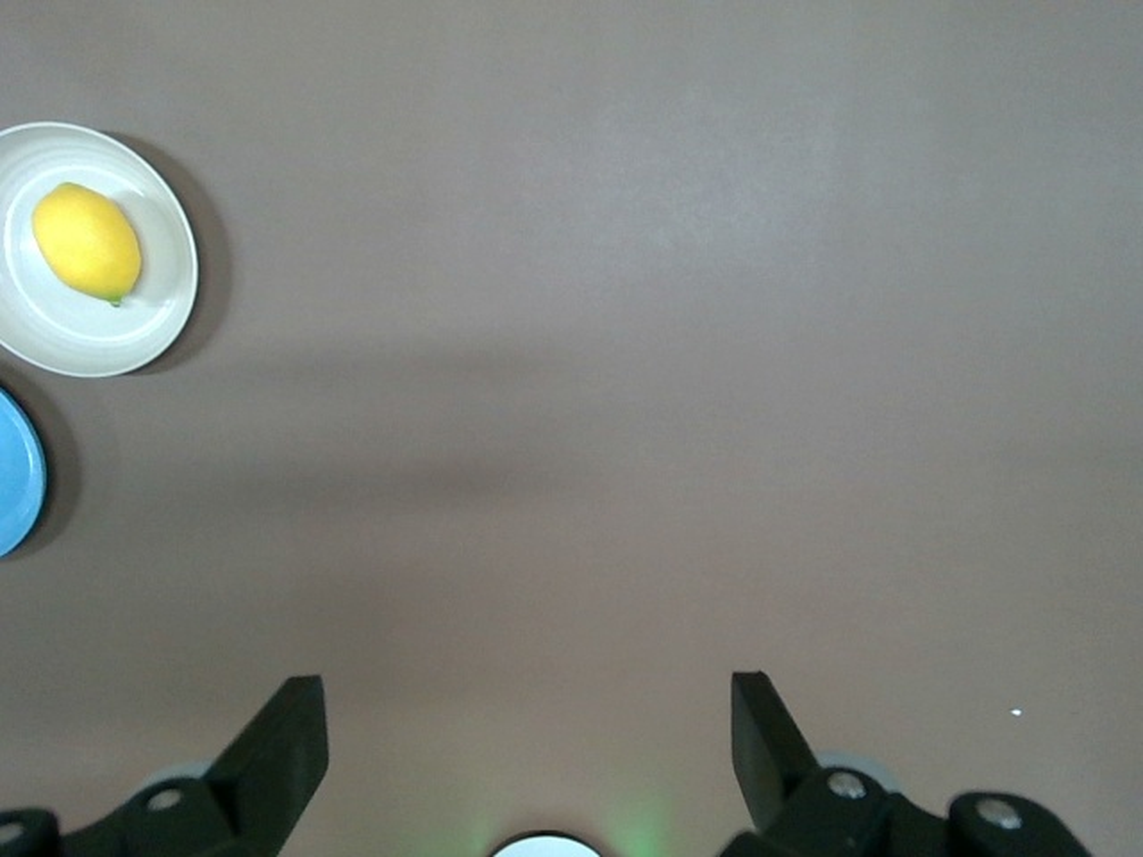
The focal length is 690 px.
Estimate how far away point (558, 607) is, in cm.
65.7
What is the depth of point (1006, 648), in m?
0.67
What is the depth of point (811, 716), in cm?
68.7
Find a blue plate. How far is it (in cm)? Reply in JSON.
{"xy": [22, 454], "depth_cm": 60.6}
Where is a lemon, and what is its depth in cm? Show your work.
Position in the image: (90, 241)
Endpoints: (54, 272), (124, 214)
Size in pixels = √((124 - 54)² + (272 - 214)²) = 91 px
Actual size ≈ 6.7 cm
Distance from the camera = focal length × actual size / size in pixels = 690 × 6.7 / 91 = 50.8 cm
